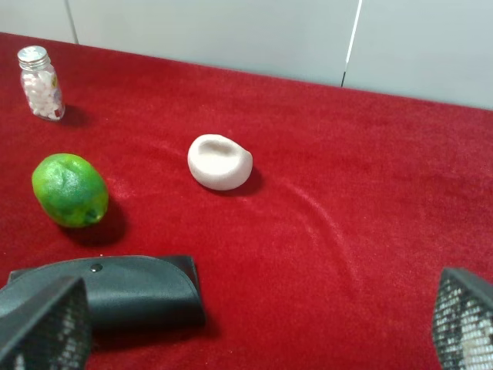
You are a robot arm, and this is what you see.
Need to know how long the bottle is before moving on. Answer in cm.
8.9 cm
I'm about to grab the bottle. How wide is it (cm)?
4.0 cm
